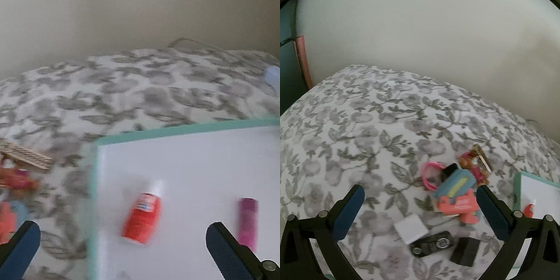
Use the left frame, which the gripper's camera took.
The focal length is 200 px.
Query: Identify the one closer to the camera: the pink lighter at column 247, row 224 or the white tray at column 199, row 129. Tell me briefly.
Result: The pink lighter is closer.
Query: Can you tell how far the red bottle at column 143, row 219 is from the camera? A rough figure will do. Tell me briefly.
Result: I'd say 19 cm.
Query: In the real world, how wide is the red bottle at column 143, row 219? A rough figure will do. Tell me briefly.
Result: Maybe 3 cm.
